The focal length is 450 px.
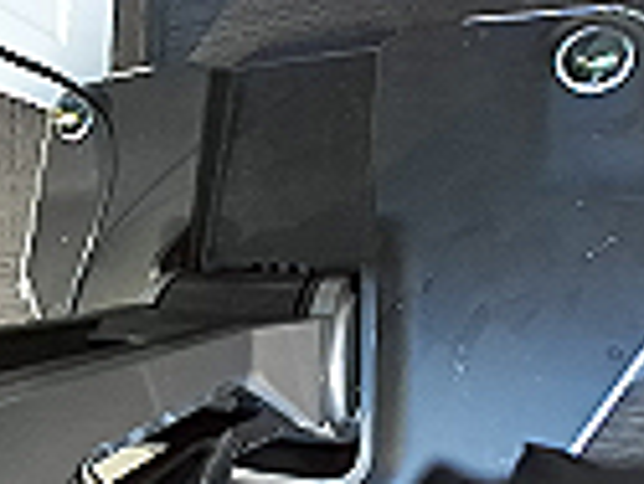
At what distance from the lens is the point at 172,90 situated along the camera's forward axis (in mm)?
498

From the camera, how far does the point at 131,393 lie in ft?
0.51

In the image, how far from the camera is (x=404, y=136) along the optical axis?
1.362 feet

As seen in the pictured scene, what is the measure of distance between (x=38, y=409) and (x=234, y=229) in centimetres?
35.8

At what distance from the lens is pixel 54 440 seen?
0.410 ft

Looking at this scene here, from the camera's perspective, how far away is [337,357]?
12.39 inches

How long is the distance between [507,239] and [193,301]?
25.9cm

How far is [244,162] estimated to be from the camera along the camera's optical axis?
1.616 ft

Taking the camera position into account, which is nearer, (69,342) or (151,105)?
(69,342)

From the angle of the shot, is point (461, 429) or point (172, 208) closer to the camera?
point (461, 429)

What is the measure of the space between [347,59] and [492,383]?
353 mm

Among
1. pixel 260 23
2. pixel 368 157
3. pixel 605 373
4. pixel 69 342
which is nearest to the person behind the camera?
pixel 69 342

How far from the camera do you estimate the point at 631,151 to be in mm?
362

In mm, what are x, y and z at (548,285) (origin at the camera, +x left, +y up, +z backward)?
(-177, -34, -362)

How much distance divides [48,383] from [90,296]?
39.4 cm

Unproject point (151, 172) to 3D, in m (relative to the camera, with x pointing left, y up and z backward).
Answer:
(0.187, 0.077, -0.485)

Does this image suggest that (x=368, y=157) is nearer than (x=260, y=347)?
No

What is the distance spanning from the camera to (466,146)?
39.8cm

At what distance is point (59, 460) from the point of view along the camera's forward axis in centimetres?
12.6

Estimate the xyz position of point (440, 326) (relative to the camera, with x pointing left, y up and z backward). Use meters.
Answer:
(-0.097, -0.070, -0.376)

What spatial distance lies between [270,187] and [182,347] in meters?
0.31

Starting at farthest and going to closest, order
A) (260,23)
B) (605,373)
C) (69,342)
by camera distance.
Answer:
1. (260,23)
2. (605,373)
3. (69,342)

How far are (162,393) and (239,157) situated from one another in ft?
1.19
